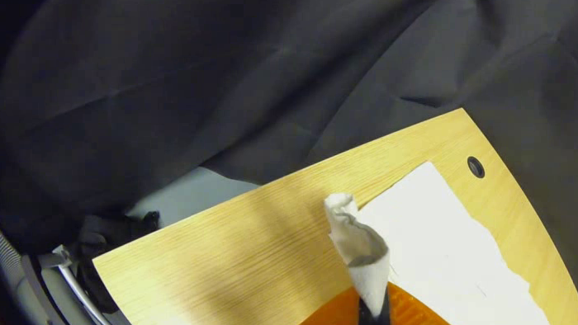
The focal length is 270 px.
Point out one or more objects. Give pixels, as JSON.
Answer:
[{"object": "cuff", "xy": [356, 244]}]

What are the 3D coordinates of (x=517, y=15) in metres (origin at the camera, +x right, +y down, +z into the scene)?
(0.398, -0.348, 0.289)

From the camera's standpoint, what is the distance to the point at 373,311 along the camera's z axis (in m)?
0.095

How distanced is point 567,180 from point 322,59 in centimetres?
64.9

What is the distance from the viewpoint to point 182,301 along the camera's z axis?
20.8cm

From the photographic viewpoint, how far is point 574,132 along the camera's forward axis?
0.292 m

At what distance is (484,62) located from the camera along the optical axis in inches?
16.16

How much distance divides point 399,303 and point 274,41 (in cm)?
52.3

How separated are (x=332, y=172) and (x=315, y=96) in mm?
391

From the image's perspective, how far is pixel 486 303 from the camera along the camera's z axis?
254mm

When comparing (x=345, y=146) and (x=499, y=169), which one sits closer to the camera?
(x=499, y=169)

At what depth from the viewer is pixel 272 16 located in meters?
0.414

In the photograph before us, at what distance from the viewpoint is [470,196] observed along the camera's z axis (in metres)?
0.381

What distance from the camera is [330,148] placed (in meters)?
0.726

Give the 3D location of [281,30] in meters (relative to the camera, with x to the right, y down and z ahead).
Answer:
(-0.035, -0.285, 0.454)

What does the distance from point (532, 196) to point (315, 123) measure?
0.618m

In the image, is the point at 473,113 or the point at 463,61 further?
the point at 473,113
